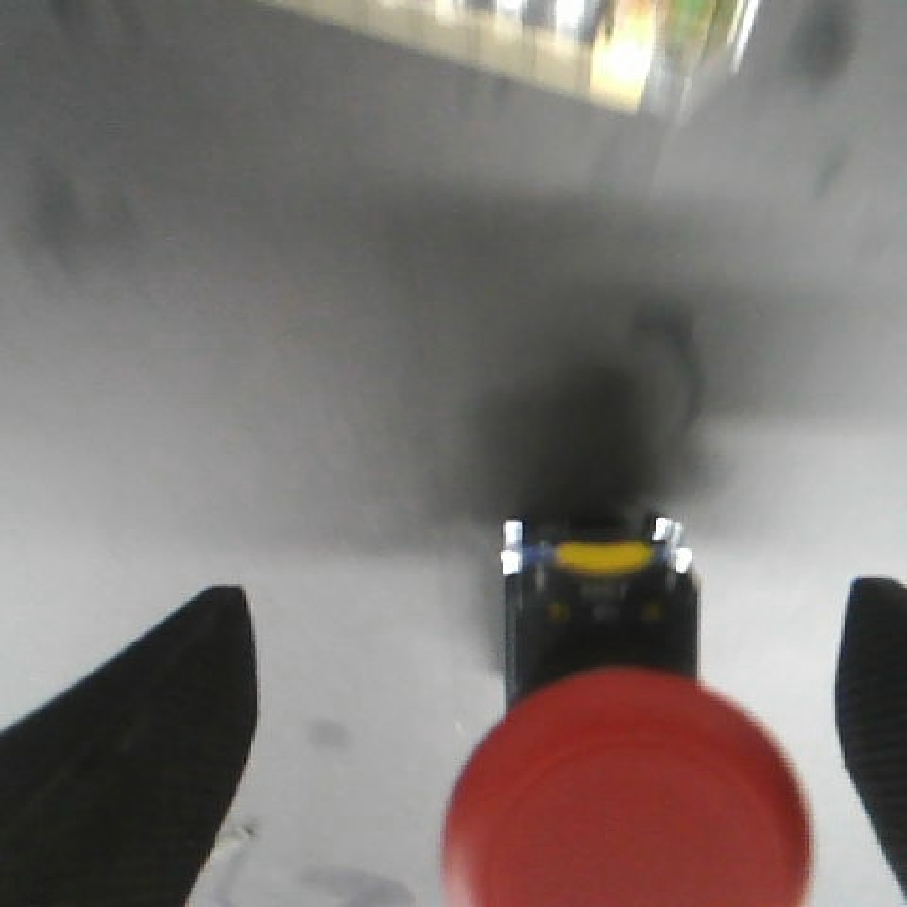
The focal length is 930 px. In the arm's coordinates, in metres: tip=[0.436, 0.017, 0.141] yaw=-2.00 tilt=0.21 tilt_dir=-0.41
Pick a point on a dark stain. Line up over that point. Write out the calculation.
Dark stain: at (824, 33)
Going straight down, the gripper lands at: (551, 646)
Offset right in the picture ≈ 0.044 m
Offset up in the picture ≈ 0.087 m
Picture right, in the arm's axes = (cos(yaw), sin(yaw)) = (cos(-2.00), sin(-2.00)) = (-0.416, -0.909)
Picture up, in the arm's axes = (-sin(yaw), cos(yaw)) = (0.909, -0.416)
Move = offset right × picture right + offset up × picture up = 0.044 × (-0.416, -0.909) + 0.087 × (0.909, -0.416) = (0.061, -0.076) m
Goal = tip + move = (0.436, 0.017) + (0.061, -0.076) = (0.497, -0.059) m
Distance to move = √(0.061² + (-0.076)²) = 0.097 m
Lined up to begin with (within 0.02 m)? 0.097 ≥ 0.02, so no
